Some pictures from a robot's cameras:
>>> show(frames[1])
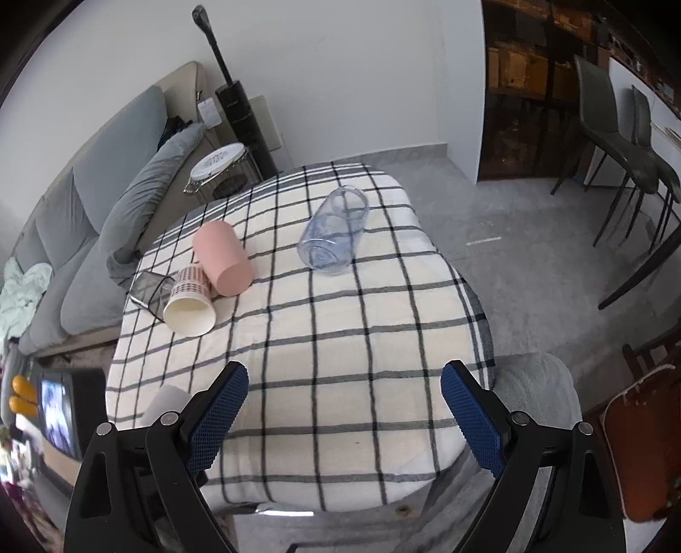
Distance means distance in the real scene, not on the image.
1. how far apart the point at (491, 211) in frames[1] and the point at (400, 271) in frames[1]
38.3 inches
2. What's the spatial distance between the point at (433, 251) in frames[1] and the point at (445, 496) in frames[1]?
11.2 inches
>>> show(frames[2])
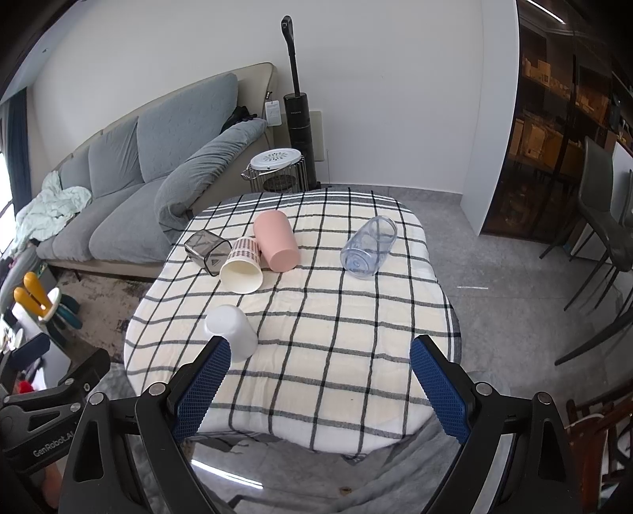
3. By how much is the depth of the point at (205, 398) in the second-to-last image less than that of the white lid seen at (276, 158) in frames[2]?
26.2 inches
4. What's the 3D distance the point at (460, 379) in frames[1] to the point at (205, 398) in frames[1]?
3.7 inches
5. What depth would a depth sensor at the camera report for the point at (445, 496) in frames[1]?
6.4 inches
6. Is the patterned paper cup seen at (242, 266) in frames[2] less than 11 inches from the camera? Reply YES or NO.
NO
